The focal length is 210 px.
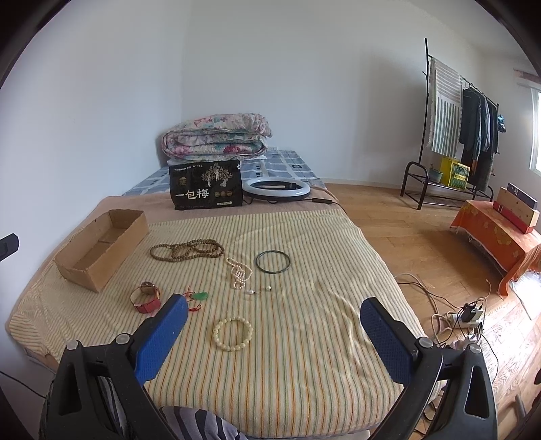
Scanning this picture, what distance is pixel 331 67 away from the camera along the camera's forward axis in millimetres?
1334

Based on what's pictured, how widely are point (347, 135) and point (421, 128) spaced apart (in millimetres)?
928

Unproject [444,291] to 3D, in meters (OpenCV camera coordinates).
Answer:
(0.839, 0.274, 0.726)

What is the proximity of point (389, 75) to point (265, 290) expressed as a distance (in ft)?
7.299

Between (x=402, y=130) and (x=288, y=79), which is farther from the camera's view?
(x=402, y=130)

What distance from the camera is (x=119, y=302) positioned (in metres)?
0.304

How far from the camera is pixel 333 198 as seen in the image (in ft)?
2.563

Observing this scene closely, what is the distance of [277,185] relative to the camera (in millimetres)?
823

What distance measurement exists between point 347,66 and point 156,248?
2.014 meters

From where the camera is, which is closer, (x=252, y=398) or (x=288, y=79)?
(x=252, y=398)

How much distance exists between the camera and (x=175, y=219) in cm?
58.2

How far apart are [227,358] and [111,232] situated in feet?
1.705

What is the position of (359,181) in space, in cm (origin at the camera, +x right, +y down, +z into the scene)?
(88.9, -54.2, 194.4)

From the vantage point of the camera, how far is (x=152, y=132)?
1.087 meters

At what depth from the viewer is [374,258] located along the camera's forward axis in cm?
43.9

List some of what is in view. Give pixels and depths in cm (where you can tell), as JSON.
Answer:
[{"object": "brown bead necklace", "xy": [187, 250]}, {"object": "pearl necklace", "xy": [239, 272]}, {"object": "red-strapped watch", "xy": [146, 297], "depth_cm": 32.4}, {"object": "dark bangle", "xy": [272, 262]}, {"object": "striped bed cover", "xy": [304, 338], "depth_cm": 27.6}, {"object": "black snack bag", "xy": [206, 185], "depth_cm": 62.0}]

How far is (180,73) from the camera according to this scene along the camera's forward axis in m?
1.286

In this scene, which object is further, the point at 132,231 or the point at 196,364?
the point at 132,231
